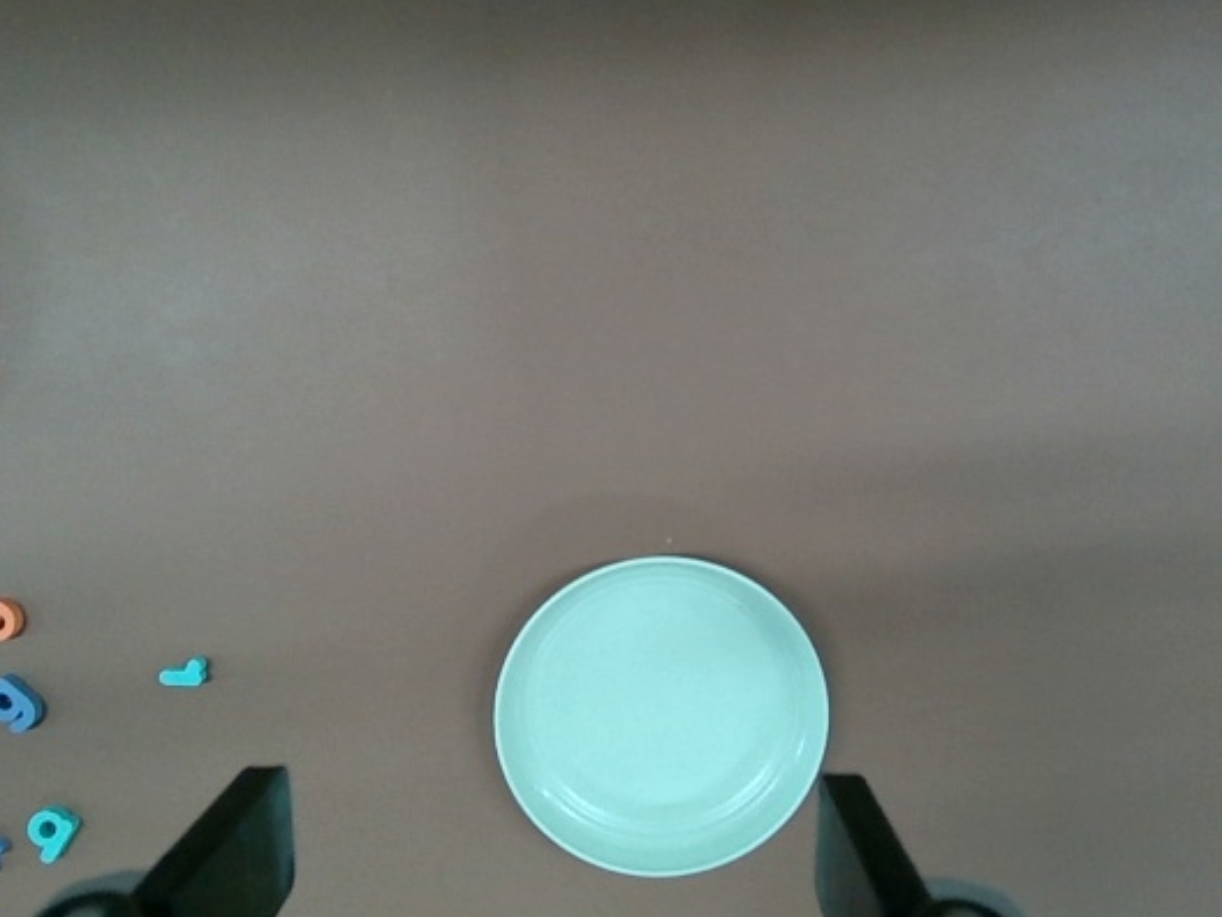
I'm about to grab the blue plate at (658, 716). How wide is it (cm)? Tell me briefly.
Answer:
19.7cm wide.
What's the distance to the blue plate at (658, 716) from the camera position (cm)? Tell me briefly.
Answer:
About 54.9cm.
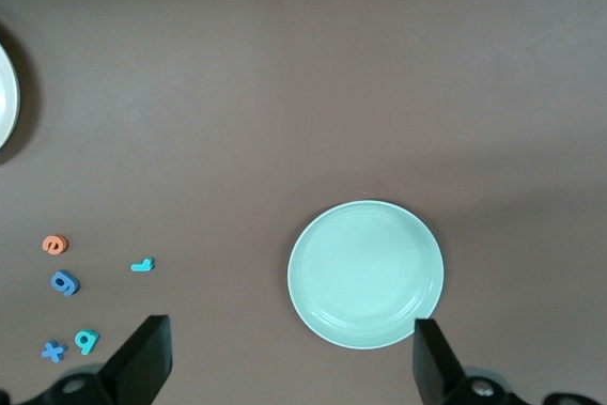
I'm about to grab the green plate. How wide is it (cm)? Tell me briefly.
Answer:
19.7cm wide.
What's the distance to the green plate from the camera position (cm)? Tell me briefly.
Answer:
About 54.1cm.
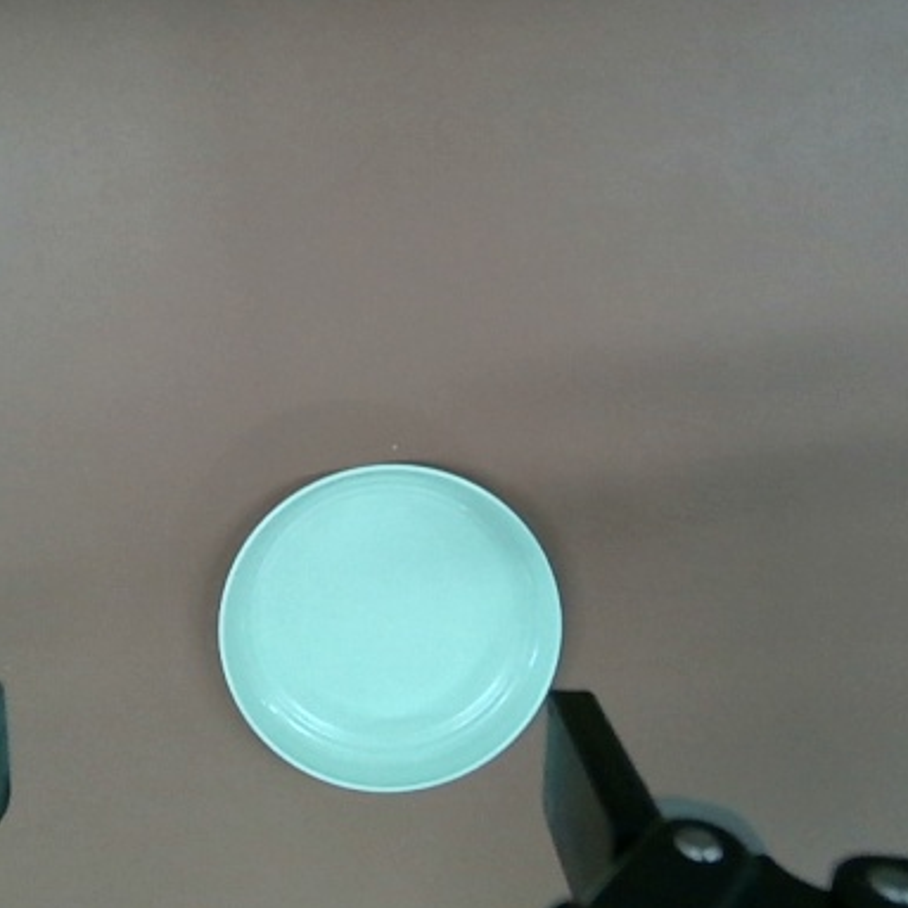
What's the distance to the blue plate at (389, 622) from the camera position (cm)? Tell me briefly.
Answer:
About 54.9cm.
